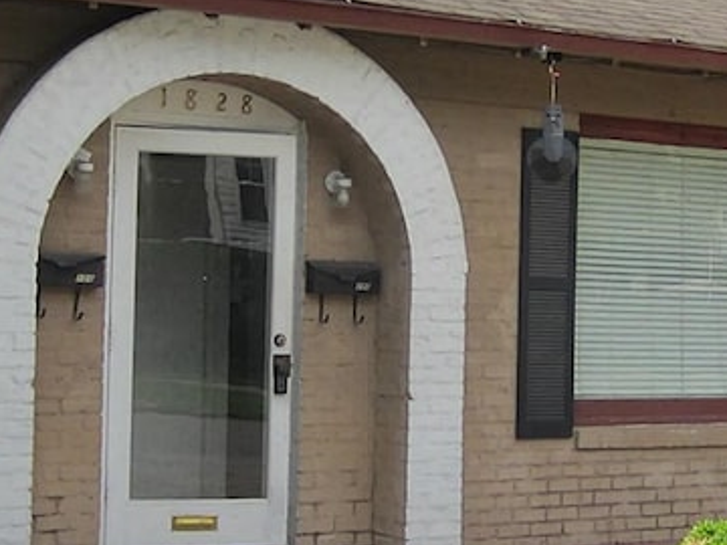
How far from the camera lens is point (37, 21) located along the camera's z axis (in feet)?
28.0

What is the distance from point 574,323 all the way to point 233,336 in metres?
2.11

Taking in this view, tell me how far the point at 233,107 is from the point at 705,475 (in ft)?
12.2

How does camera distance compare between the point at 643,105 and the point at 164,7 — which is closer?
the point at 164,7

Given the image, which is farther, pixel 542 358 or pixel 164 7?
pixel 542 358

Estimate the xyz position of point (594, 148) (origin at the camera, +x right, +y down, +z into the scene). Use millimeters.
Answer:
(1397, -750, 10386)

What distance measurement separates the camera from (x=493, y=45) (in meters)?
9.08

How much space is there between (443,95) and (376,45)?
0.49 meters

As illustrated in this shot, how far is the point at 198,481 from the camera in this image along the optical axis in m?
9.14

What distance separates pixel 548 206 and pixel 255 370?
1.97m

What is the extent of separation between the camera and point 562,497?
9.91 metres

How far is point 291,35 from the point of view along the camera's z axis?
8.96m

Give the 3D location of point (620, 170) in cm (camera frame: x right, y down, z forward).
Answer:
(157, -62, 1051)

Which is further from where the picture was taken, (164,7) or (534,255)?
(534,255)

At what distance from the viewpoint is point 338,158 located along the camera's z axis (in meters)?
9.48

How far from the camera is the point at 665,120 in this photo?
410 inches

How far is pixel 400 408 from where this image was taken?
9.30 metres

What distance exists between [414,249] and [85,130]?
77.3 inches

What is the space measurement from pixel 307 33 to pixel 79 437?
2.40 m

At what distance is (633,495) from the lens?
33.4ft

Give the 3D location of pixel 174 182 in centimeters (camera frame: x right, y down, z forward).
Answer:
(-100, -47, 909)
